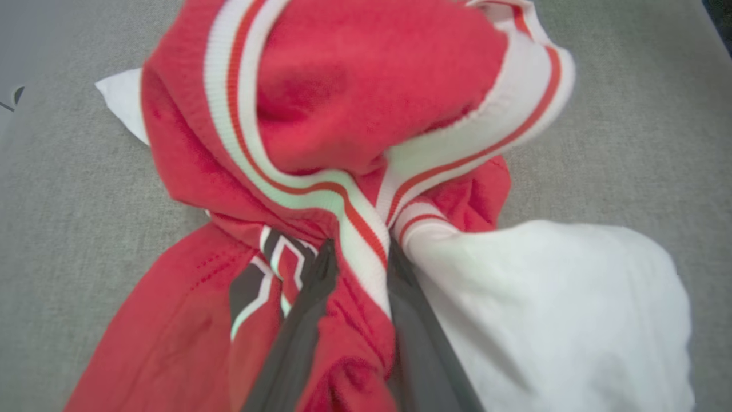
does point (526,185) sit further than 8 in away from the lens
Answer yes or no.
no
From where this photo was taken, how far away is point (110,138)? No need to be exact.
6 in
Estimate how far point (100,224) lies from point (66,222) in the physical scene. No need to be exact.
1 in
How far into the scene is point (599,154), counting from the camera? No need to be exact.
4 in
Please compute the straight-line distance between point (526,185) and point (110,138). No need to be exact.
8 in
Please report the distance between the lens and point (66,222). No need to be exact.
5 in
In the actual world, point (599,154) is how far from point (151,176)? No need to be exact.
8 in
